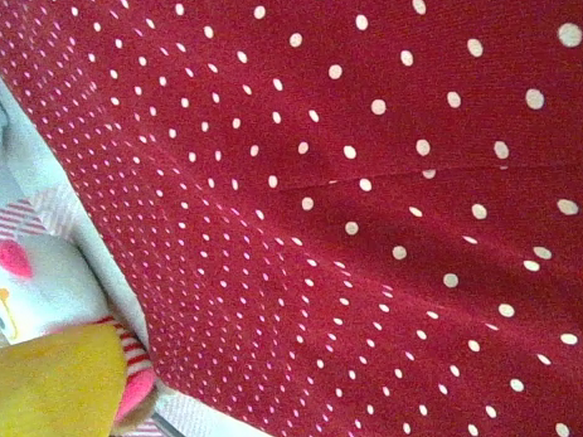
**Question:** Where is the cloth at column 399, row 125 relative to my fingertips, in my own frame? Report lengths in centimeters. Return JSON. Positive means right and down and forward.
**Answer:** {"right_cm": 1, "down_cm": -3, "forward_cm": 3}

